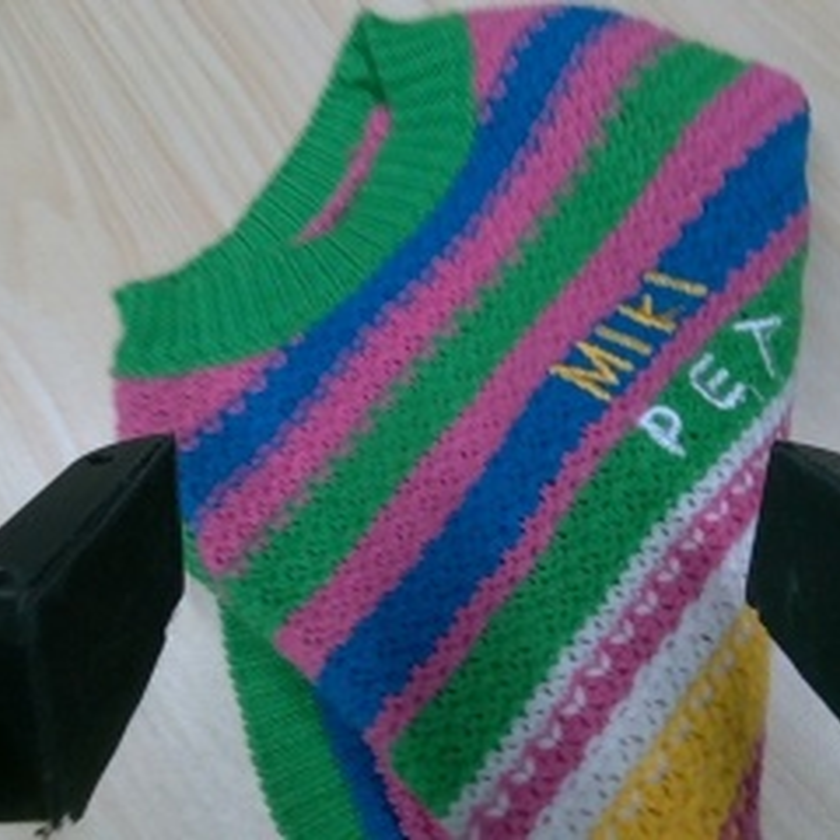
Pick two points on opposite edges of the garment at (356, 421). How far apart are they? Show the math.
Actual size ≈ 13.0 cm
Edges: (120, 421), (782, 421)
Apparent size = 782 - 120 = 662 px
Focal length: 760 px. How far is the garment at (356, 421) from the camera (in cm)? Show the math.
Depth = focal length * actual size / apparent size = 760 * 13.0 / 662 = 14.9 cm
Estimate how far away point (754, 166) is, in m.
0.152
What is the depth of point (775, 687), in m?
0.150
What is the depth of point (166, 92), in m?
0.209
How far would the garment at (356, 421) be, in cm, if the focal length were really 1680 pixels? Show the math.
Depth = focal length * actual size / apparent size = 1680 * 13.0 / 662 = 33.0 cm
